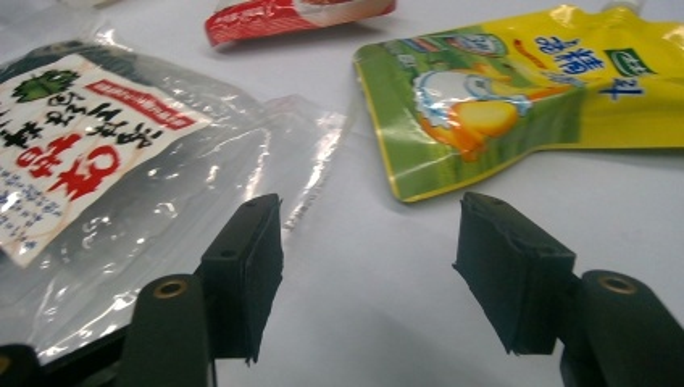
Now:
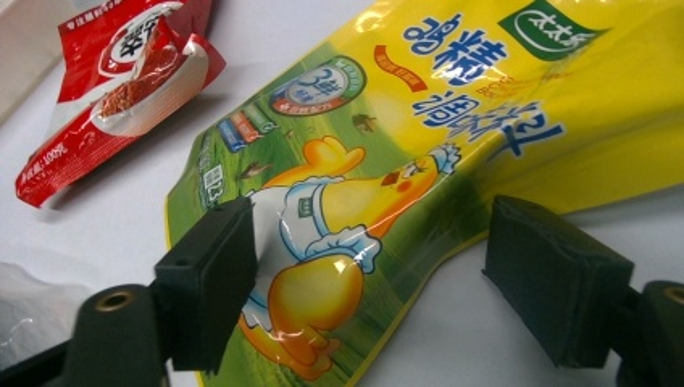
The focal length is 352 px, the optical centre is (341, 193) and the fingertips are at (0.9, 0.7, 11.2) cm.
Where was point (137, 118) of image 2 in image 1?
[327, 14]
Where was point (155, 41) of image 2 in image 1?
out of view
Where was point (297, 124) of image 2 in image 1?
[466, 54]
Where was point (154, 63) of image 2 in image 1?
out of view
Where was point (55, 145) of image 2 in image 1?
[255, 7]
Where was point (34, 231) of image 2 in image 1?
[202, 61]
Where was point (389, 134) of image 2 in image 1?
[526, 77]
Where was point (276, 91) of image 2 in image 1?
[446, 36]
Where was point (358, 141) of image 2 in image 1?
[507, 73]
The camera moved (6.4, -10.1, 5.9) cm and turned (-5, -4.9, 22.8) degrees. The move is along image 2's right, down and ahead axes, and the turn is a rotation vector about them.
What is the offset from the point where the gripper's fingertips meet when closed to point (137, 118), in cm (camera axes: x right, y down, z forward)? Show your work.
Match in image 1: (327, 14)
Lens distortion: small
Corrected for the turn = (327, 14) rotated by (5, 4.9, -22.8) degrees = (279, -9)
Disparity in x = 279 − 137 = 142 px
Pixels from centre = 279 − 341 = -62 px
Depth = (focal length × move right − pixels from centre × move ahead) ÷ disparity = (352 × 6.4 − (-62) × 5.9) ÷ 142 = (2252.8 − (-365.8)) ÷ 142 = 2618.6 ÷ 142 = 18.4 cm
Right of the camera = (x − centre x) × depth ÷ focal length = (137 − 341) × 18.4 ÷ 352 = -10.7 cm
Down from the camera = (y − centre y) × depth ÷ focal length = (118 − 193) × 18.4 ÷ 352 = -3.9 cm
Offset = (right, down, depth) − fingertips = (-10.7, -3.9, 18.4) − (0.9, 0.7, 11.2) = (-11.6, -4.6, 7.2) cm
Would the fingertips close on that exact spot? no
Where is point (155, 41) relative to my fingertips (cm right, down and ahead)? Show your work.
Match in image 1: out of view, so can't triangulate
Depth ≈ 18.8 cm
Right of the camera = (x − centre x) × depth ÷ focal length = (155 − 341) × 18.8 ÷ 352 = -9.9 cm
Down from the camera = (y − centre y) × depth ÷ focal length = (41 − 193) × 18.8 ÷ 352 = -8.1 cm
Offset = (right, down, depth) − fingertips = (-9.9, -8.1, 18.8) − (0.9, 0.7, 11.2) = (-10.8, -8.8, 7.6) cm
Would the fingertips close on that exact spot? no
